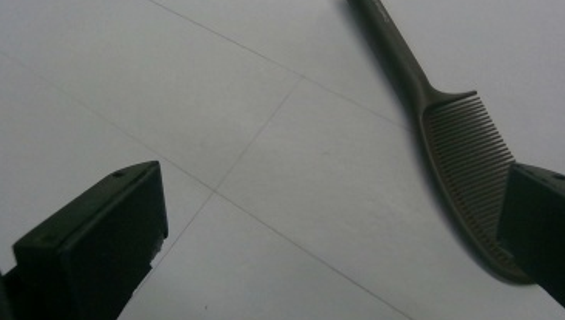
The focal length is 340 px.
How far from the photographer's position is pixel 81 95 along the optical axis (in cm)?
22.6

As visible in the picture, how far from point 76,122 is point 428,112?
0.719ft

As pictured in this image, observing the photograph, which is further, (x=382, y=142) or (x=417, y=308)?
(x=382, y=142)

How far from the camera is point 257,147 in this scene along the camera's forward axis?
0.664ft

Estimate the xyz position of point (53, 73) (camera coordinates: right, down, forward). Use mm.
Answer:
(-156, -59, 234)

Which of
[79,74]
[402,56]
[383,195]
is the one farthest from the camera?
[79,74]

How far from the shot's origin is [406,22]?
0.23 meters

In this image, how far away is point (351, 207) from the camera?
0.18 metres

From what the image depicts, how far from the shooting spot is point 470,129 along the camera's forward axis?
0.20 metres

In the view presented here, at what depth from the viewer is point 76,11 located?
256 mm

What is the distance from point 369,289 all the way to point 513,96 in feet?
0.50

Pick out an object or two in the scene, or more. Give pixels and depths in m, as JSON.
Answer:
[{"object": "long tapering handle", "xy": [389, 39], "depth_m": 0.211}]

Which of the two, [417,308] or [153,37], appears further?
[153,37]

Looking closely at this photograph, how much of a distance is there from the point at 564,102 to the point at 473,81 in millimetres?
57

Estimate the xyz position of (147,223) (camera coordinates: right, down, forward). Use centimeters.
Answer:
(-3.3, 1.6, 8.4)

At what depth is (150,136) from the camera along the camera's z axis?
21.0 centimetres

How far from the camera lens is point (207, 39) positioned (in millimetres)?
238

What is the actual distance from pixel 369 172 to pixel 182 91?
13.0 centimetres
